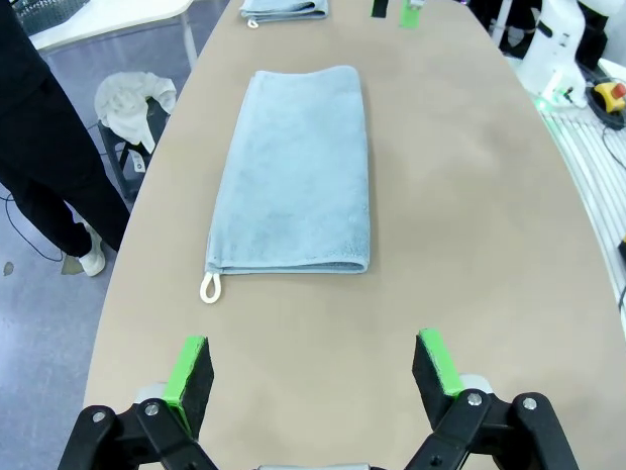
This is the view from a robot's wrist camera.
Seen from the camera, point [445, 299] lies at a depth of 0.35 m.
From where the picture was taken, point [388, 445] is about 0.28 m away.
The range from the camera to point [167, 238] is 0.39 m.
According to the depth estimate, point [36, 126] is 0.66 m from the camera.
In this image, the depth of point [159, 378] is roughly 0.31 m.
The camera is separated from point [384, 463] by 0.27 m.
